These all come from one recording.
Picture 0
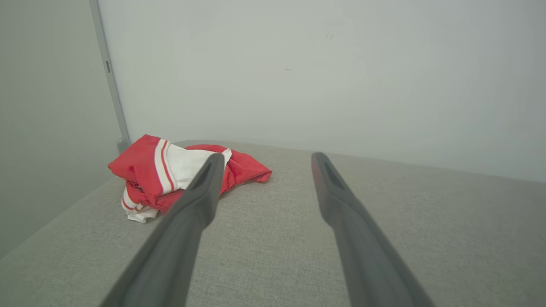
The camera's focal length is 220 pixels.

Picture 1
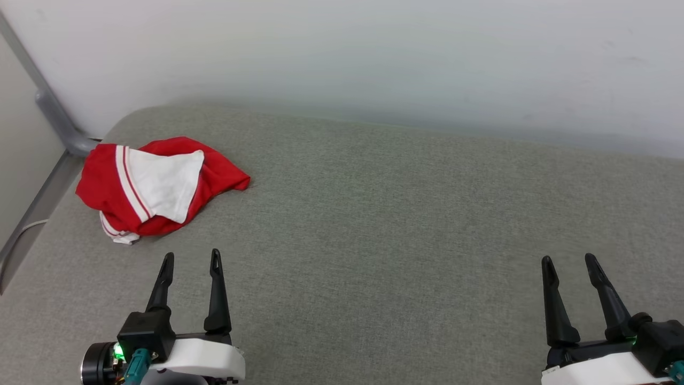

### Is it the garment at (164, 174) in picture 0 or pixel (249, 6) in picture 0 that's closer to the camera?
garment at (164, 174) in picture 0

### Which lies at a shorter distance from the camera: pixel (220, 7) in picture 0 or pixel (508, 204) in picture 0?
pixel (508, 204) in picture 0

